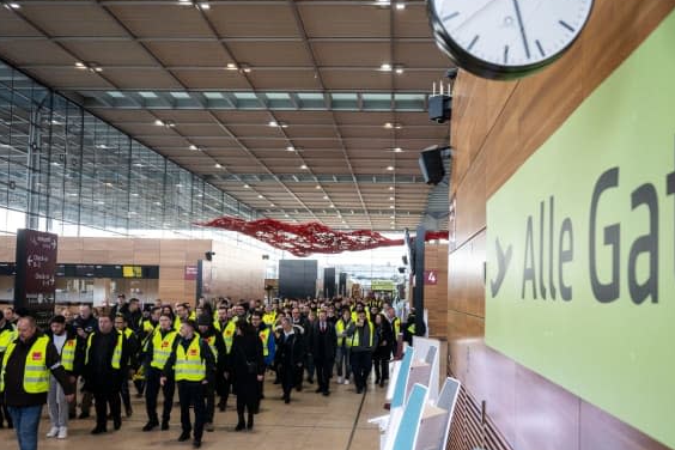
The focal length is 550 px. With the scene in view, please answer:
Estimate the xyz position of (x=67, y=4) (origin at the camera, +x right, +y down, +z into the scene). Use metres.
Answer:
(-4.80, -3.94, 10.74)

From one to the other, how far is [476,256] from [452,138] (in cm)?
303

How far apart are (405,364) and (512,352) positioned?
8.76ft

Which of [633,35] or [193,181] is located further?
[193,181]

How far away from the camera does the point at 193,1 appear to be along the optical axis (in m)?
10.2

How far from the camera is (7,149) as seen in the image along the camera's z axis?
16.5m

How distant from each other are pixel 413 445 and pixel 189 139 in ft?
60.3

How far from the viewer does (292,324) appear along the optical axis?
10.9 metres

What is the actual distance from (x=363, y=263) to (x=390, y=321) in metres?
42.2

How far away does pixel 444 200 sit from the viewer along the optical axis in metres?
30.7

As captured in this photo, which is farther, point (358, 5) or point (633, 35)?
point (358, 5)

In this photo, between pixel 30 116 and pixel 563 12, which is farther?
pixel 30 116

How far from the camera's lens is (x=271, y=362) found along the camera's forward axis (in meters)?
10.7

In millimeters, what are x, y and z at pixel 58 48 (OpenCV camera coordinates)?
(-6003, -3791, 12916)

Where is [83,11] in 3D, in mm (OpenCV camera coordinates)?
(-4629, -3898, 10957)

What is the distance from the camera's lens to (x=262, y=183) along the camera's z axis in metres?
26.9

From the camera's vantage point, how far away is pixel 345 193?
28769 mm

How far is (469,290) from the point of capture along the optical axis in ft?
16.2

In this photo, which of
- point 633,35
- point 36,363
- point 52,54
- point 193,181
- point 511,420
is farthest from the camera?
point 193,181

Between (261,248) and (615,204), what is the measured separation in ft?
119

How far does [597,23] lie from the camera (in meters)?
1.87

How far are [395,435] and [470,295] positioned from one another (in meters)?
2.14

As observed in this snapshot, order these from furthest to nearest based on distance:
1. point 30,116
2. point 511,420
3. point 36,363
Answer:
point 30,116 > point 36,363 > point 511,420
